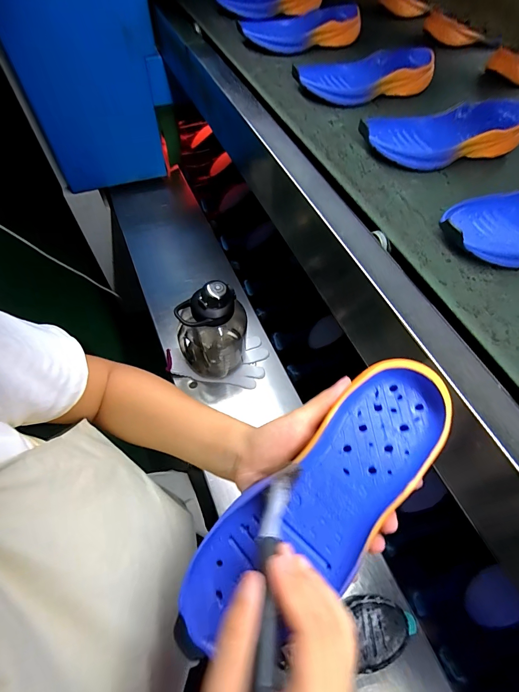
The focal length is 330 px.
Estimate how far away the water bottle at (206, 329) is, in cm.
64.9
